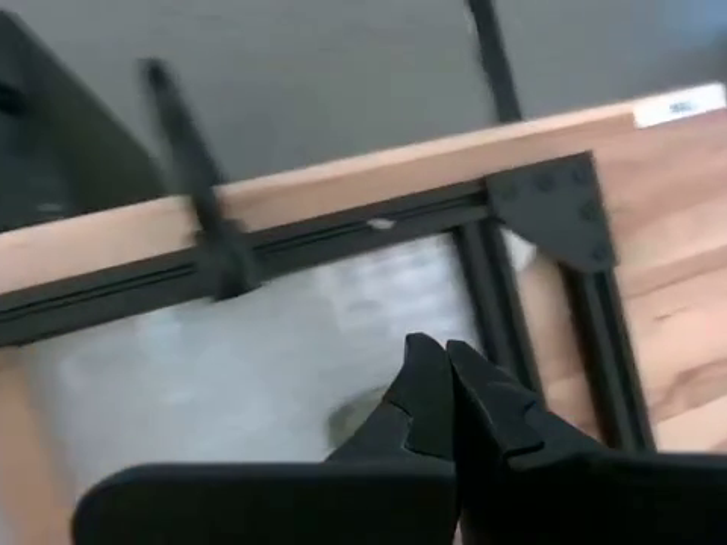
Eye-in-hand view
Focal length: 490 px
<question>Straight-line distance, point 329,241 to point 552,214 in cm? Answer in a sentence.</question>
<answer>A straight line from point 329,241 to point 552,214 would be 11.0 cm long.</answer>
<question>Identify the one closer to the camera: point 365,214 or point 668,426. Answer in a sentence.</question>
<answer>Out of point 365,214 and point 668,426, closest to the camera is point 365,214.</answer>
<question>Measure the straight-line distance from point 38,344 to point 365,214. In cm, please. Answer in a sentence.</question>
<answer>The segment joining point 38,344 and point 365,214 has a length of 14.9 cm.</answer>
